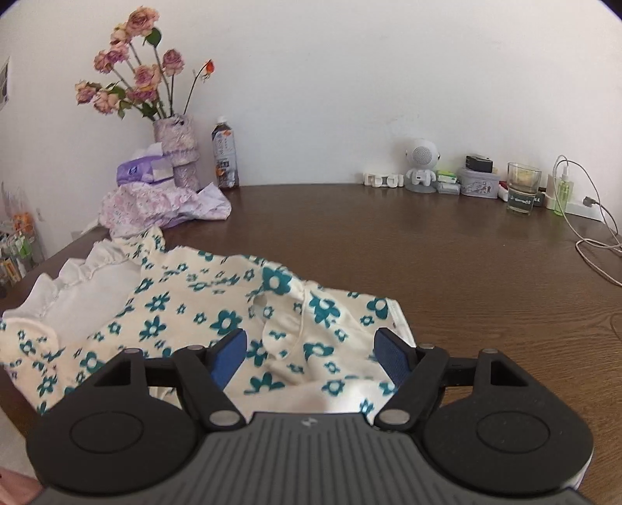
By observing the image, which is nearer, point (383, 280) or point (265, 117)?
point (383, 280)

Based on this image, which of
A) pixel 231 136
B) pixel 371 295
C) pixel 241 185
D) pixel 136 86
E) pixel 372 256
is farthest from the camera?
pixel 241 185

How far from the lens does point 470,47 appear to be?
1.714ft

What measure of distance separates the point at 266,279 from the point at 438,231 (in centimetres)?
33.5

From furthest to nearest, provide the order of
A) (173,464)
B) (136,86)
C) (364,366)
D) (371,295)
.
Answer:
(136,86)
(371,295)
(364,366)
(173,464)

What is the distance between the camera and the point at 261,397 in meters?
0.168

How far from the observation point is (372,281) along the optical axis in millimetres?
340

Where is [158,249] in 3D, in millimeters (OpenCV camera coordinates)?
(-243, -21, 416)

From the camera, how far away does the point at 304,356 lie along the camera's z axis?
0.227 m

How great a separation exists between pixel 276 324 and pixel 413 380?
199 millimetres

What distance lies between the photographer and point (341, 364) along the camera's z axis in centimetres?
20.7

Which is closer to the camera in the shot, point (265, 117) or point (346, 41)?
point (346, 41)

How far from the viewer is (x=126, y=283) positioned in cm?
35.4

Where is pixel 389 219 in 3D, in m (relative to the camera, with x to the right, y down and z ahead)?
(0.144, -0.080, 0.520)

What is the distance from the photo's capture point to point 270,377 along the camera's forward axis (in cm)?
21.9

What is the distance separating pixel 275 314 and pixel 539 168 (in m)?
0.850

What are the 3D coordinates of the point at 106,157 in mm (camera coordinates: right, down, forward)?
(-826, -426, 901)

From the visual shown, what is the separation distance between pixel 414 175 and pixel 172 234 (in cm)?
58.5

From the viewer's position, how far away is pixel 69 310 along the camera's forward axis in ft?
0.980

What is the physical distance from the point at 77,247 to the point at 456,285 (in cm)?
75.7

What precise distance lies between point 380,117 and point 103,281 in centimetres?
72.1

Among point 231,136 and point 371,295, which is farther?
point 231,136

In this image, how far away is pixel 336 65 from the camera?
63.6 cm
